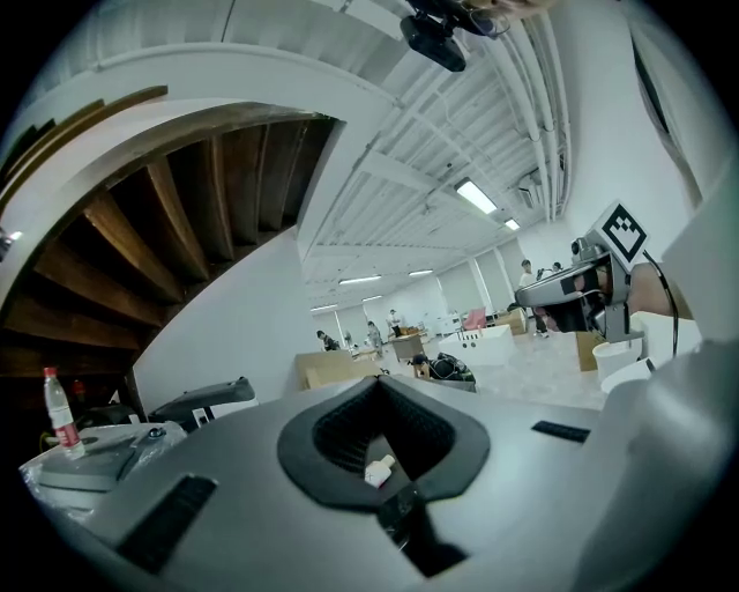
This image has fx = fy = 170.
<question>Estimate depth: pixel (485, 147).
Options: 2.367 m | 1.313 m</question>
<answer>1.313 m</answer>
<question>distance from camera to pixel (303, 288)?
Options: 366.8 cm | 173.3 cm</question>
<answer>173.3 cm</answer>
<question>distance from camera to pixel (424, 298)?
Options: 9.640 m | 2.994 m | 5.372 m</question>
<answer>5.372 m</answer>
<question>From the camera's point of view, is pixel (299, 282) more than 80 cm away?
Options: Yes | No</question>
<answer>Yes</answer>
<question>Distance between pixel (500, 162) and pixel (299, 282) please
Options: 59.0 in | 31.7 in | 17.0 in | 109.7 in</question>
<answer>109.7 in</answer>
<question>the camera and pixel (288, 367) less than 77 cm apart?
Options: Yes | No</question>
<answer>No</answer>
